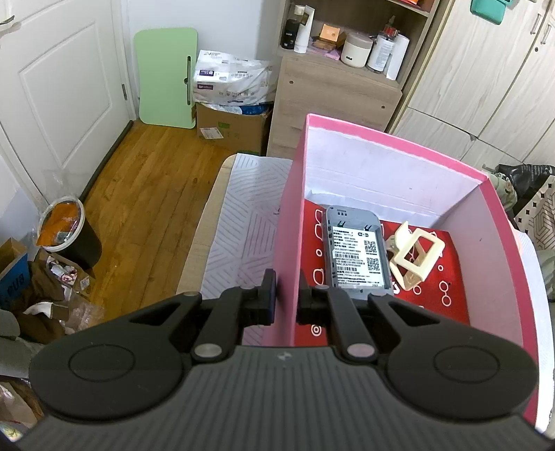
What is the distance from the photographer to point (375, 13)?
740 millimetres

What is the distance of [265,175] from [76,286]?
87.4 cm

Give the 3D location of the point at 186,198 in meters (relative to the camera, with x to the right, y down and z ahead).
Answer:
(-0.400, -0.116, 1.095)

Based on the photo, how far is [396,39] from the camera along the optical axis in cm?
67.7

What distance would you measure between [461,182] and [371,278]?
140 mm

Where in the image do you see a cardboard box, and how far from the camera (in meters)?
(232, 121), 1.131 meters

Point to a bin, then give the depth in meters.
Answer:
[66, 232], 0.670 meters

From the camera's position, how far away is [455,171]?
20.8 cm

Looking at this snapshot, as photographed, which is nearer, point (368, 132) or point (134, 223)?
point (368, 132)

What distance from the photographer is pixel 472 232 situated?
0.720 feet

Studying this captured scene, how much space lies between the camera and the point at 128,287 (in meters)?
0.848

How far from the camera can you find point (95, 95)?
890 millimetres

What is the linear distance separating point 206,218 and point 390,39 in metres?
0.910

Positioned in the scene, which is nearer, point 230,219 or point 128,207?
point 230,219

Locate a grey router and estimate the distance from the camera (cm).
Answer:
(357, 255), 22.0 cm

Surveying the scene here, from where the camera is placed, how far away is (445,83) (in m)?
0.670

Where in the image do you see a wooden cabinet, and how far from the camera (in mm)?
[332, 100], 867 mm

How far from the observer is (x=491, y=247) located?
0.189 meters

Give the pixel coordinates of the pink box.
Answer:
[289, 222]

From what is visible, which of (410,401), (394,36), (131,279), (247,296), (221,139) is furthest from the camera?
(221,139)

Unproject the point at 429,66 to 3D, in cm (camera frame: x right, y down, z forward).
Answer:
(50.7, -52.7, 63.9)

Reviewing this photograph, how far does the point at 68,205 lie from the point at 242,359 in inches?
37.57
